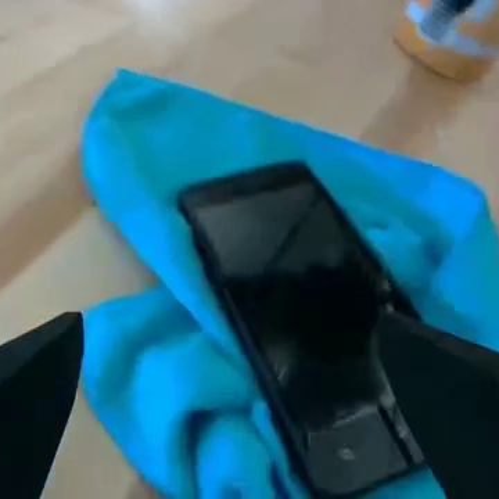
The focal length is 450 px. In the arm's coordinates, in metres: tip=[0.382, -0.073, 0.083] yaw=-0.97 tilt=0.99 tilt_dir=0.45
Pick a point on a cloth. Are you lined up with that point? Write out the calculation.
Cloth: at (171, 137)
Where the gripper would land if it went straight down: (179, 409)
Gap right in the picture ≈ -0.007 m
Gap up in the picture ≈ 0.150 m
Picture right, in the arm's axes = (cos(yaw), sin(yaw)) = (cos(-0.97), sin(-0.97)) = (0.565, -0.825)
Picture up, in the arm's axes = (-sin(yaw), cos(yaw)) = (0.825, 0.565)
Move = gap right × picture right + gap up × picture up = -0.007 × (0.565, -0.825) + 0.150 × (0.825, 0.565) = (0.120, 0.091) m
Goal = tip + move = (0.382, -0.073) + (0.120, 0.091) = (0.502, 0.018) m
Distance to move = √(0.120² + 0.091²) = 0.151 m
Lined up (within 0.02 m)? 0.151 ≥ 0.02, so no
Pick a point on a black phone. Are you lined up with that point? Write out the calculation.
Black phone: at (301, 279)
Where the gripper would land if it went straight down: (179, 409)
Gap right in the picture ≈ 0.050 m
Gap up in the picture ≈ 0.058 m
Picture right, in the arm's axes = (cos(yaw), sin(yaw)) = (cos(-0.97), sin(-0.97)) = (0.565, -0.825)
Picture up, in the arm's axes = (-sin(yaw), cos(yaw)) = (0.825, 0.565)
Move = gap right × picture right + gap up × picture up = 0.050 × (0.565, -0.825) + 0.058 × (0.825, 0.565) = (0.076, -0.008) m
Goal = tip + move = (0.382, -0.073) + (0.076, -0.008) = (0.458, -0.081) m
Distance to move = √(0.076² + (-0.008)²) = 0.076 m
Lined up (within 0.02 m)? 0.076 ≥ 0.02, so no
